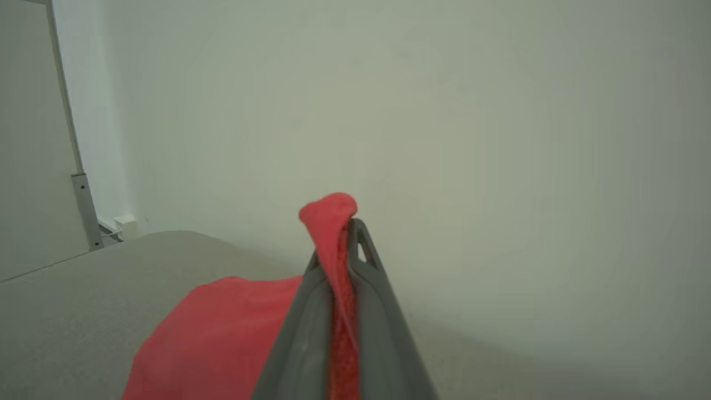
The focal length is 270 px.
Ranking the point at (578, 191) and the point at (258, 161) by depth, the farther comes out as the point at (258, 161).
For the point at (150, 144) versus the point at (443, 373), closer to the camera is the point at (443, 373).
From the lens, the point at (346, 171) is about 52.9 centimeters away.
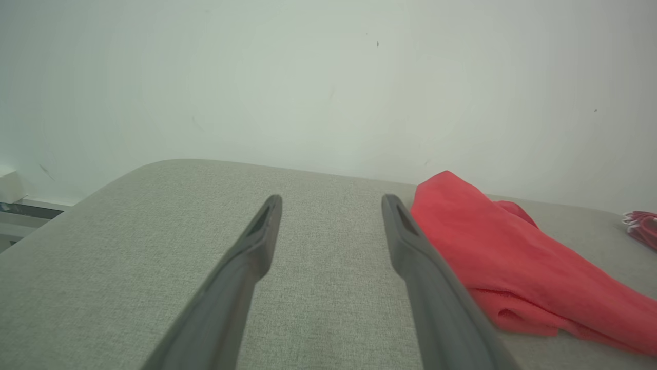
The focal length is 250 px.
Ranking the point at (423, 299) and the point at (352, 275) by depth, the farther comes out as the point at (352, 275).
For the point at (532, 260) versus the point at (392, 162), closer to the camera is the point at (532, 260).
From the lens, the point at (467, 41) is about 51.2 centimeters away.
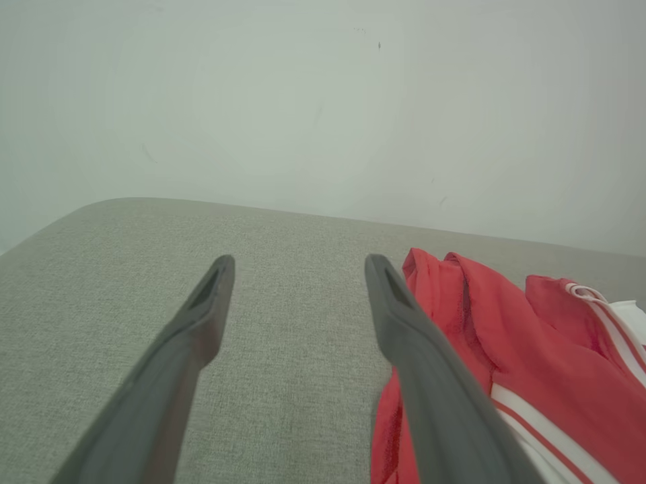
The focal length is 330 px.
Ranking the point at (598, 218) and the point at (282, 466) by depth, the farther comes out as the point at (598, 218).
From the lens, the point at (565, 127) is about 59.2 centimeters away.
